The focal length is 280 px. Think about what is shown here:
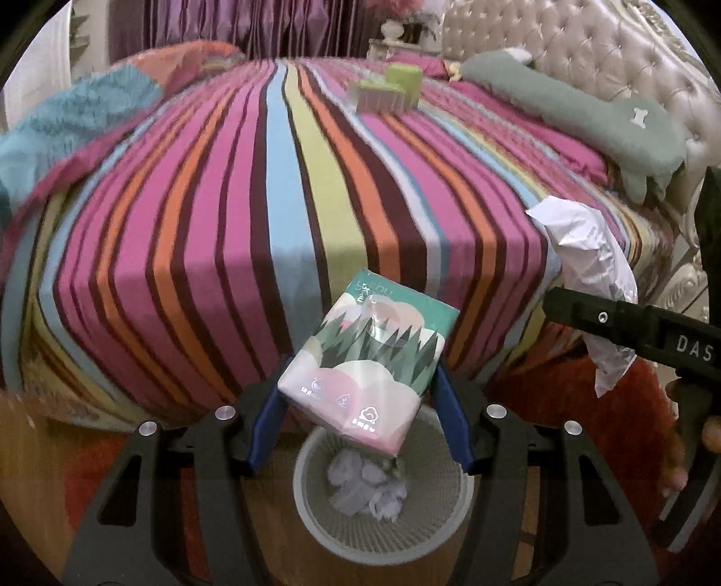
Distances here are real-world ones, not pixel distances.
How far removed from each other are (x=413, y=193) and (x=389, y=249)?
0.223ft

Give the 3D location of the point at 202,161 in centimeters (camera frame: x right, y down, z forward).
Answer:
(-16.9, -14.1, 23.7)

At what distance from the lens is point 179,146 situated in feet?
0.858

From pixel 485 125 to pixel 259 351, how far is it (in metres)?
0.569

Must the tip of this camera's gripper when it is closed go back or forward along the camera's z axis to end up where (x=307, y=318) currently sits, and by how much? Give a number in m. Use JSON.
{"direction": "forward", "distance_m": 0.087}

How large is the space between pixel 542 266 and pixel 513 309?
0.065m

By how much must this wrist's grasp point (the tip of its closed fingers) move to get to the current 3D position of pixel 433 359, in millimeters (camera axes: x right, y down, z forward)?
(28, -9, -29)

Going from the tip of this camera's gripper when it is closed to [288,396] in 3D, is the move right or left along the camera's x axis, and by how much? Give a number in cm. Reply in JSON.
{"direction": "left", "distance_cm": 2.5}

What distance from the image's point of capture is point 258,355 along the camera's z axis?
23.3 cm

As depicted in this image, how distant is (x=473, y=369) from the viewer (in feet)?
1.236

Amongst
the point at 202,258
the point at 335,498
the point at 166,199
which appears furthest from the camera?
the point at 335,498

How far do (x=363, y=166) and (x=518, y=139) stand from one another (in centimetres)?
43.1

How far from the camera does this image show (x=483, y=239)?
22.3 cm

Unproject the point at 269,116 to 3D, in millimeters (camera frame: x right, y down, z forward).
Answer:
(-131, -255, 327)

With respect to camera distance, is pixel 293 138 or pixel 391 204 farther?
pixel 293 138

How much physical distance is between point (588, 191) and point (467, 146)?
0.864ft

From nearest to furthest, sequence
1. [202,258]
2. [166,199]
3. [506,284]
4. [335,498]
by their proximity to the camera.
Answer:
[202,258] → [166,199] → [506,284] → [335,498]

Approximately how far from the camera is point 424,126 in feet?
1.180

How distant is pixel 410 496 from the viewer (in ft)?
1.406

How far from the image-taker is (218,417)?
7.0cm

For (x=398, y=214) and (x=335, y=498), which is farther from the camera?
(x=335, y=498)

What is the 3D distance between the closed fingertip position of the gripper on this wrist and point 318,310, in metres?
0.093

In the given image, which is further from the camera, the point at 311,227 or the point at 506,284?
the point at 506,284

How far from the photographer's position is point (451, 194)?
0.792 ft

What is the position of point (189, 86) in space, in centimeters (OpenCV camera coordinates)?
(-51.7, -62.4, 54.3)

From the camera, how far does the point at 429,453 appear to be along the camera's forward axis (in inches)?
16.32

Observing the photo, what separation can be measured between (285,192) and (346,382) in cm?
17.5
